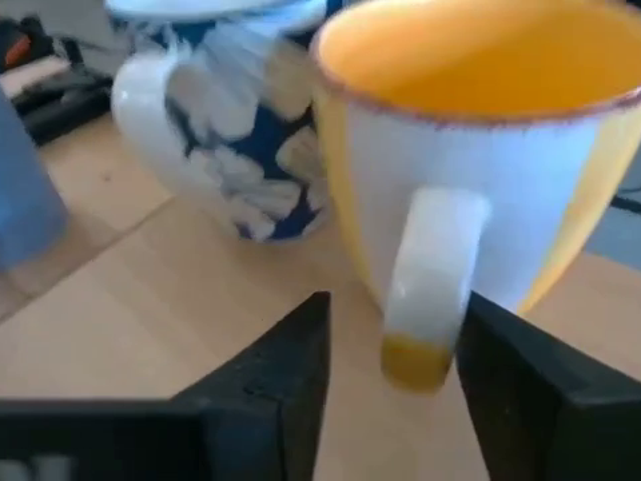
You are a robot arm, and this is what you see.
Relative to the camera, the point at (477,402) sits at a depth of 8.9 cm.
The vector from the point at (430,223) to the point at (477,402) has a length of 3.9 cm.
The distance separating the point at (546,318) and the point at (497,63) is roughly 9.7 cm.
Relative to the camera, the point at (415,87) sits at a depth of 14.2 cm.
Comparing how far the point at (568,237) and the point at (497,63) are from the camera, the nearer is the point at (568,237).
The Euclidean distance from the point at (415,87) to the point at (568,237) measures 6.8 cm.
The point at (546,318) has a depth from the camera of 16.4 cm.
